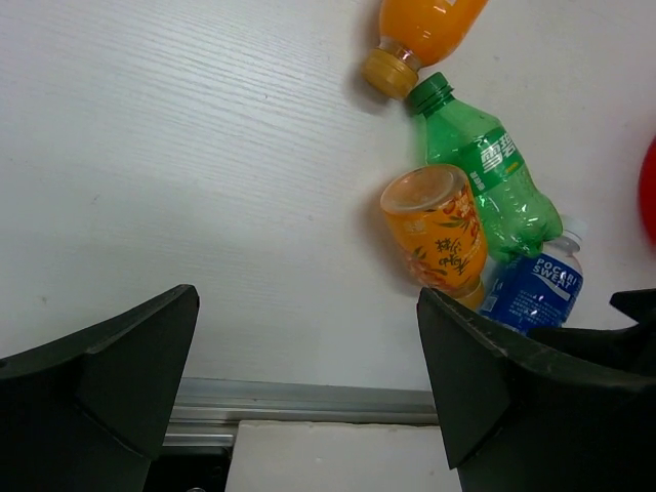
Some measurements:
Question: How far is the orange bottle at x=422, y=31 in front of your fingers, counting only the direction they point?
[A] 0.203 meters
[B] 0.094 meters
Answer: A

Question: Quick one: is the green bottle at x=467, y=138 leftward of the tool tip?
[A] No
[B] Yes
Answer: A

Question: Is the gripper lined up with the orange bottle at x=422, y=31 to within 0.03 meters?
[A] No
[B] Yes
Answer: A

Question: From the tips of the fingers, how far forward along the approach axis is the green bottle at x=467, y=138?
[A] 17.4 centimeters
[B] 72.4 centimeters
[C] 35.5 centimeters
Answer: A

